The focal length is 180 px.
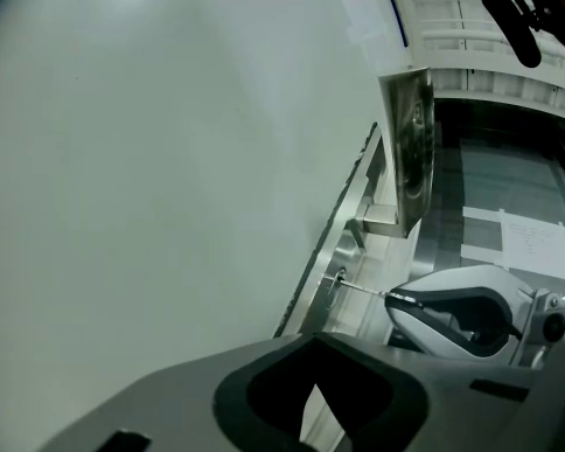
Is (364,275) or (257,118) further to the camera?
(364,275)

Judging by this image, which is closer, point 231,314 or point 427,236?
point 231,314

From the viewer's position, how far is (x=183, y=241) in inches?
2.62

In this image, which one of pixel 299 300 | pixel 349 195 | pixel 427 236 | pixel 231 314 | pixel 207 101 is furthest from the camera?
pixel 427 236

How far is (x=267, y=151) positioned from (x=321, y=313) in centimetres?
12.3

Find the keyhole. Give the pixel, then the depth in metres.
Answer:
[340, 278], 0.143 metres

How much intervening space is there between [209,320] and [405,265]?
0.28 metres

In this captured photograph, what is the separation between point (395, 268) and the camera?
0.682ft

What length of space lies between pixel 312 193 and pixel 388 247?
0.457 feet

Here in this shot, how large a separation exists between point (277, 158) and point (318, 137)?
1.71 inches

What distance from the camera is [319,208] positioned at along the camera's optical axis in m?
0.13

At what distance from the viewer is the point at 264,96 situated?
0.08 m

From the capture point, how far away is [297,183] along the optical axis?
0.358 feet

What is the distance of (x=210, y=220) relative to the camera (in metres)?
0.07

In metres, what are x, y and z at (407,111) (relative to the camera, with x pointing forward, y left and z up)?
(0.064, -0.056, 0.057)

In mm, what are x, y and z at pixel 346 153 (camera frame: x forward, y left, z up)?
(149, -56, 67)

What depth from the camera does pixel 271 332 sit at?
10.7 cm

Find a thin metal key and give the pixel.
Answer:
[364,287]

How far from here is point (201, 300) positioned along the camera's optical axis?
73 mm
